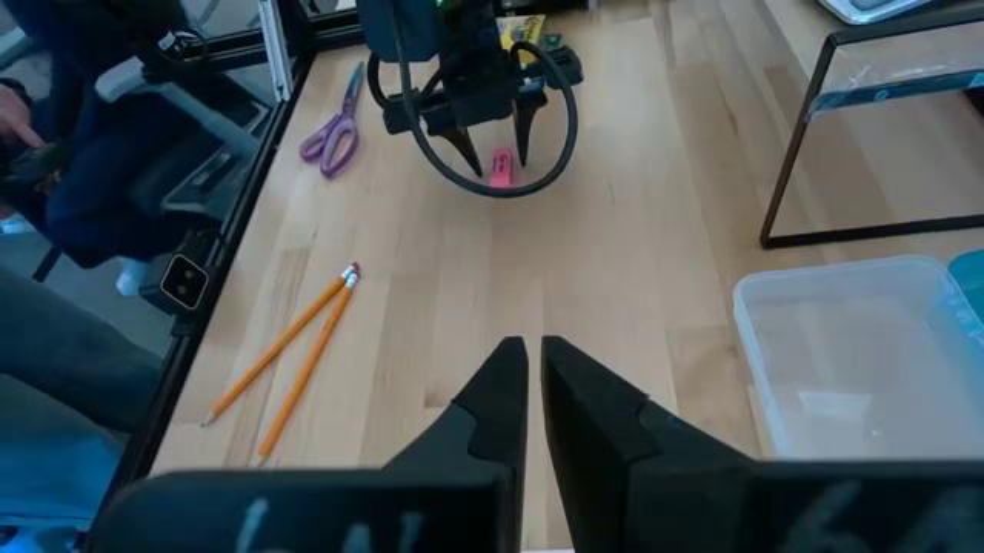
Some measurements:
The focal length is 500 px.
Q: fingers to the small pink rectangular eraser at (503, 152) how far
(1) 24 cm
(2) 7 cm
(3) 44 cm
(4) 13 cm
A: 3
